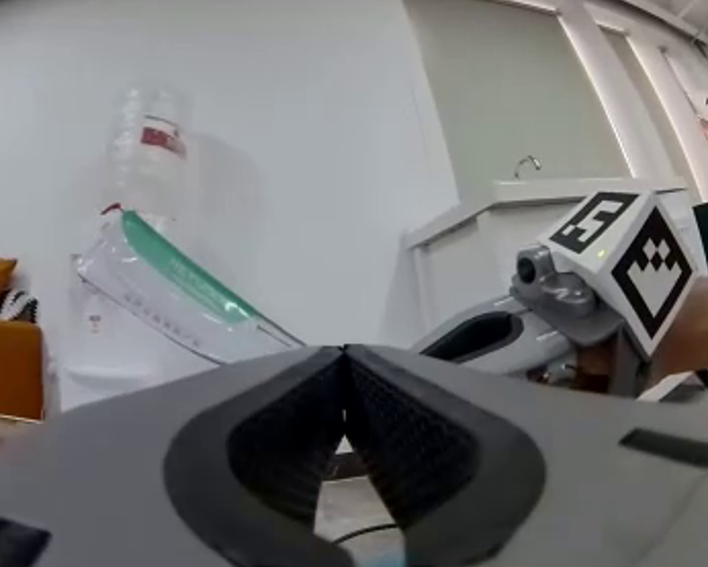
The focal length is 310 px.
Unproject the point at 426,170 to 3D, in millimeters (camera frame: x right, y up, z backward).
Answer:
(305, 450, -1192)

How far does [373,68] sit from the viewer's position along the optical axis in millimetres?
1192

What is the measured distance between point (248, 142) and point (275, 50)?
20.68 inches

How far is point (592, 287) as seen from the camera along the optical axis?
15.4cm

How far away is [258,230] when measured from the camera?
1072mm

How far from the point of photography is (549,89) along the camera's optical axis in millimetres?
1550

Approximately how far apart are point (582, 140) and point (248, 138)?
6.450 ft

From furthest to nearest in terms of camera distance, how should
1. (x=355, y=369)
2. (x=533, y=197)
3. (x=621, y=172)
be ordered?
1. (x=621, y=172)
2. (x=533, y=197)
3. (x=355, y=369)

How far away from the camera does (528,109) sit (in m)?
1.498

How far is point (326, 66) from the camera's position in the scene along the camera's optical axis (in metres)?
1.158

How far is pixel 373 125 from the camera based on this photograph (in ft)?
3.833

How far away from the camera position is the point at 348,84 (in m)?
1.166

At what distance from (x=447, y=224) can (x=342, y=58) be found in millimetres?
992

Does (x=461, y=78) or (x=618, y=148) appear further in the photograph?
(x=618, y=148)

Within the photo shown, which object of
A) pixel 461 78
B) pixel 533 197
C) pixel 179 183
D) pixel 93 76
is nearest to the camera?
pixel 533 197

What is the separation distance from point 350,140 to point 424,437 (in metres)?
1.233

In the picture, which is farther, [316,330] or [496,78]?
[496,78]

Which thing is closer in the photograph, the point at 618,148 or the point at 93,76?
the point at 93,76

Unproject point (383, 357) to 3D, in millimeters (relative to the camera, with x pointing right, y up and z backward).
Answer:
(10, -25, -109)

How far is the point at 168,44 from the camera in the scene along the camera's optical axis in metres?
1.051

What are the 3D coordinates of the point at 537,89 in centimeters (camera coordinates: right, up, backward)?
(119.9, 115.0, -153.0)

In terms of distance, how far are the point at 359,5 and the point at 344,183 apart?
1.102 meters

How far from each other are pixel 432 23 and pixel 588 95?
125.3cm
